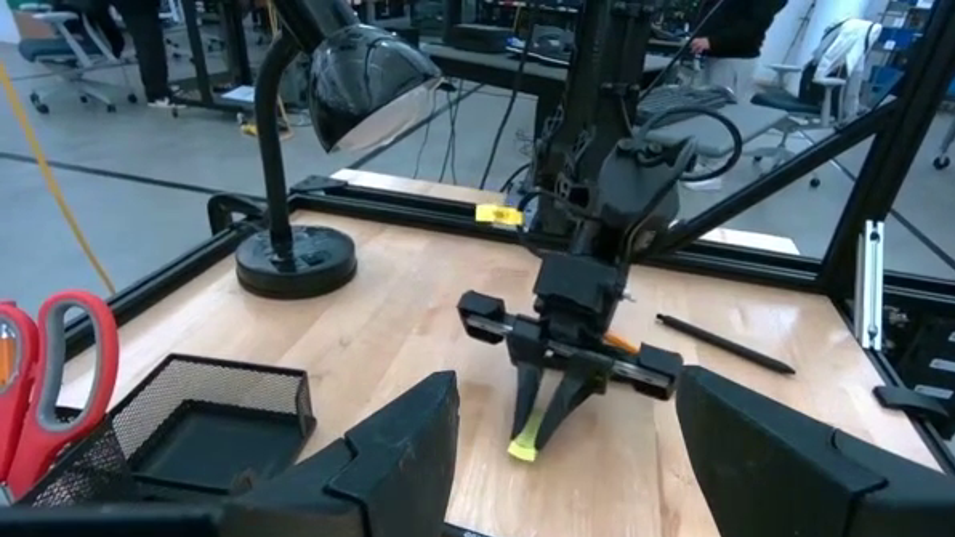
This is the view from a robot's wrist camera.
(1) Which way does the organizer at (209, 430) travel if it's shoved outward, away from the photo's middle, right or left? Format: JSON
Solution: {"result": "left"}
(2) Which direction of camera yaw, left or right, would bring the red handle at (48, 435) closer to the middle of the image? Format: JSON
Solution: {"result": "left"}
